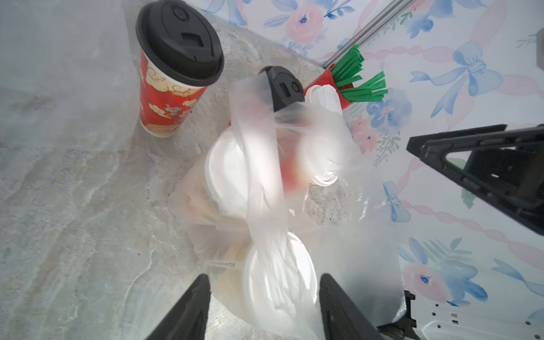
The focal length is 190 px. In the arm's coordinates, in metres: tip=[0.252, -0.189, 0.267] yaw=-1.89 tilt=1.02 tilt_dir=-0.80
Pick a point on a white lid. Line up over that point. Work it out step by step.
White lid: at (225, 170)
Going straight down, the gripper lands at: (167, 264)
Gap right in the picture ≈ 0.005 m
Gap up in the picture ≈ 0.083 m
Picture right, in the arm's axes = (cos(yaw), sin(yaw)) = (cos(-1.89), sin(-1.89)) = (-0.314, -0.949)
Picture up, in the arm's axes = (-sin(yaw), cos(yaw)) = (0.949, -0.314)
Move = gap right × picture right + gap up × picture up = 0.005 × (-0.314, -0.949) + 0.083 × (0.949, -0.314) = (0.077, -0.031) m
Target = tip + move = (0.252, -0.189) + (0.077, -0.031) = (0.329, -0.220) m
Distance to move = √(0.077² + (-0.031)²) = 0.083 m
Already lined up (within 0.02 m)? 0.083 ≥ 0.02, so no
